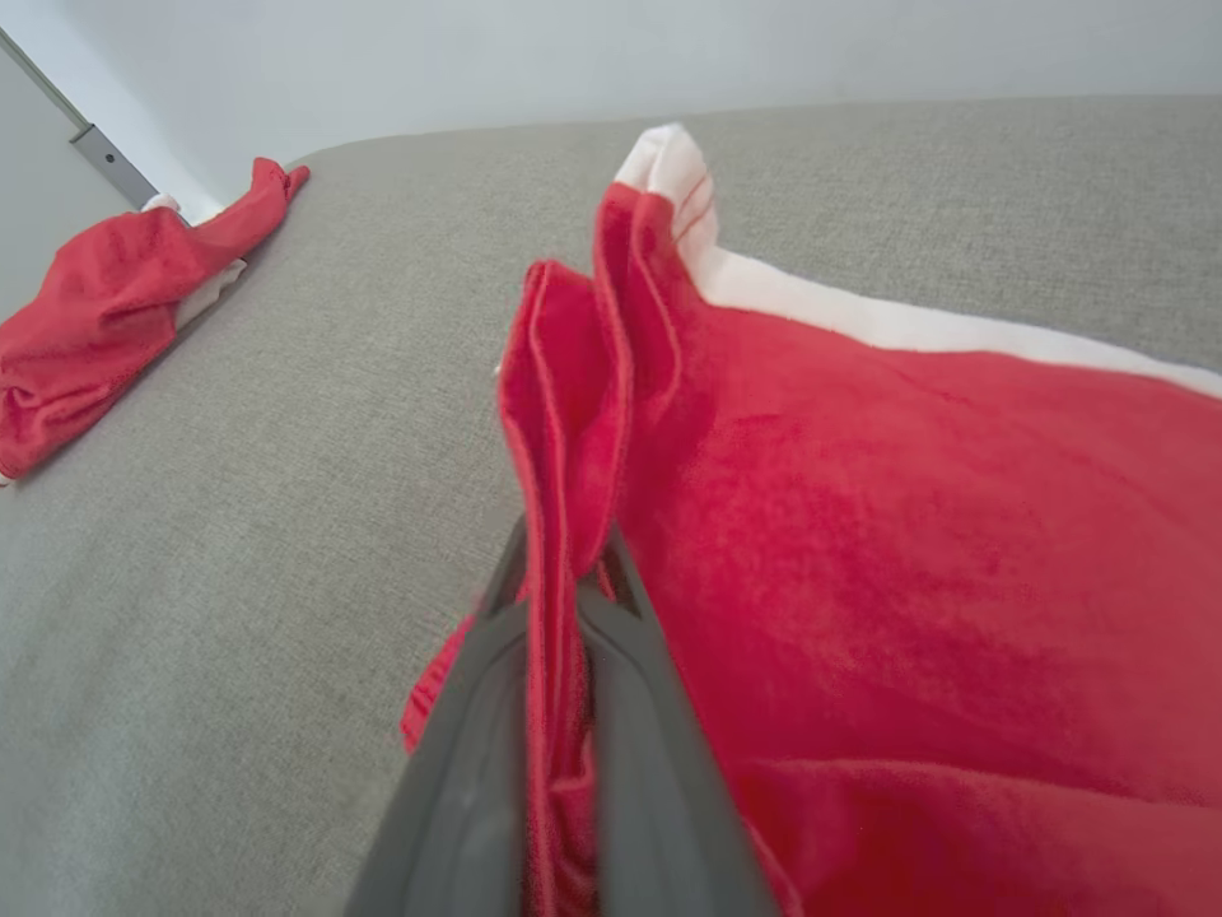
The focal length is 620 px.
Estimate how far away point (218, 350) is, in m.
0.348
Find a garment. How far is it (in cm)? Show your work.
Position in the image: (143, 269)
Edges: (63, 247), (166, 348)
Size in the image = √((166 − 63)² + (348 − 247)²) = 144 px
True size ≈ 8.9 cm
Distance = focal length × true size / size in the image = 620 × 8.9 / 144 = 38.3 cm
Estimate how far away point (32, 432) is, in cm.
35.1
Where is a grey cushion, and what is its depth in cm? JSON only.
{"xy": [205, 594], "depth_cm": 24.6}
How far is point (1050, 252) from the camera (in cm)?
19.3
